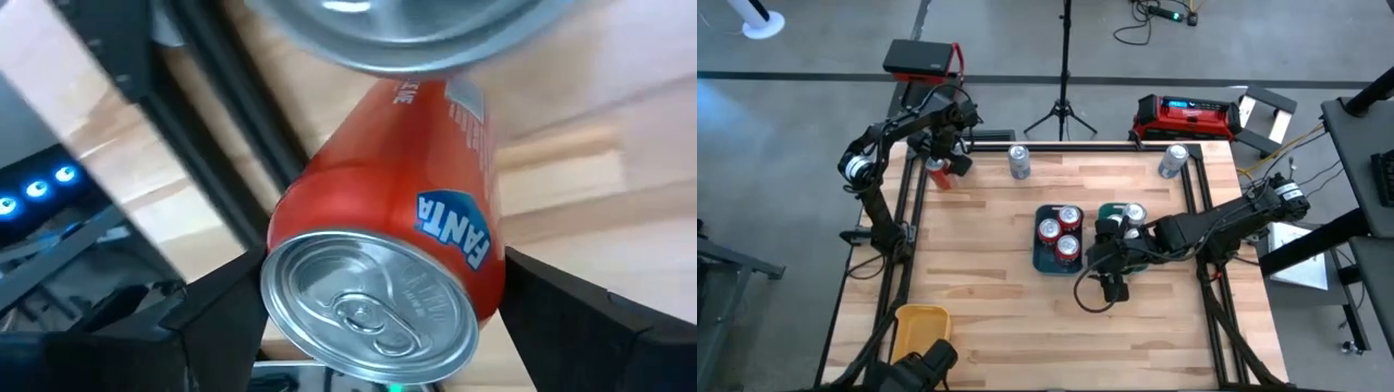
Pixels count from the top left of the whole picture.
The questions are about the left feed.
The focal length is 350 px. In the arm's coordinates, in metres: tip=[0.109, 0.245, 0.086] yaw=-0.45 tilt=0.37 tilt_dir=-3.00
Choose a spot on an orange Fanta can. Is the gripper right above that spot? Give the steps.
Orange Fanta can: at (388, 271)
Spot straight below the gripper: (384, 261)
Offset right in the image ≈ 0.007 m
Offset up in the image ≈ 0.019 m, ignoring height (the point only appears below the landing spot because of the viewpoint)
Image right, in the arm's axes = (cos(yaw), sin(yaw)) = (cos(-0.45), sin(-0.45)) = (0.900, -0.435)
Image up, in the arm's axes = (-sin(yaw), cos(yaw)) = (0.435, 0.900)
Move = offset right × image right + offset up × image up = 0.007 × (0.900, -0.435) + 0.019 × (0.435, 0.900) = (0.015, 0.014) m
Goal = tip + move = (0.109, 0.245) + (0.015, 0.014) = (0.124, 0.259) m
Distance to move = √(0.015² + 0.014²) = 0.021 m
Lined up (within 0.02 m)? 0.021 ≥ 0.02, so no
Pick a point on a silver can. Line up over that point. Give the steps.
Silver can: at (397, 27)
Spot straight below the gripper: (384, 261)
Offset right in the image ≈ 0.005 m
Offset up in the image ≈ 0.068 m
Image right, in the arm's axes = (cos(yaw), sin(yaw)) = (cos(-0.45), sin(-0.45)) = (0.900, -0.435)
Image up, in the arm's axes = (-sin(yaw), cos(yaw)) = (0.435, 0.900)
Move = offset right × image right + offset up × image up = 0.005 × (0.900, -0.435) + 0.068 × (0.435, 0.900) = (0.034, 0.059) m
Goal = tip + move = (0.109, 0.245) + (0.034, 0.059) = (0.143, 0.304) m
Distance to move = √(0.034² + 0.059²) = 0.068 m
Lined up already (within 0.02 m)? 0.068 ≥ 0.02, so no
